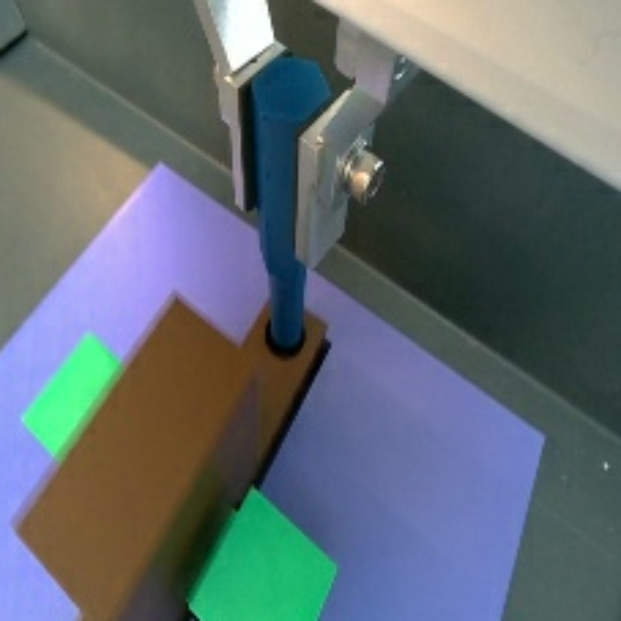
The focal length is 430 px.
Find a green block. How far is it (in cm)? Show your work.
Position in the image: (263, 586)
Edges: (214, 556), (318, 611)
Size in the image = √((318 - 214)² + (611 - 556)²) = 118 px
Actual size ≈ 3.0 cm
Depth = focal length × actual size / size in the image = 430 × 3.0 / 118 = 10.9 cm
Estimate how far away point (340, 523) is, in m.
0.17
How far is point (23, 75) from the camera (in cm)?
37.0
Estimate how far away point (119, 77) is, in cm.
34.9
